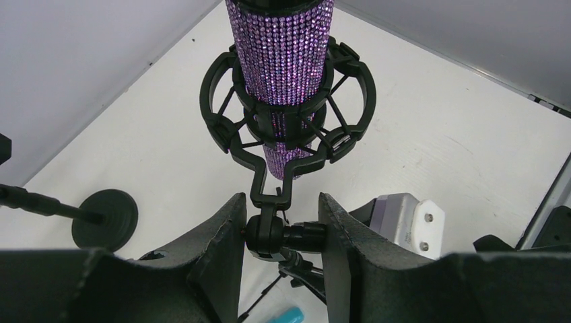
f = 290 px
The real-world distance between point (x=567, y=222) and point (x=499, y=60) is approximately 28.5 cm.
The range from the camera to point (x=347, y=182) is 45.7 cm.
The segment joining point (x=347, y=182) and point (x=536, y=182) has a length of 27.6 cm.
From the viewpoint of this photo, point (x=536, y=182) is 41.5 cm away.
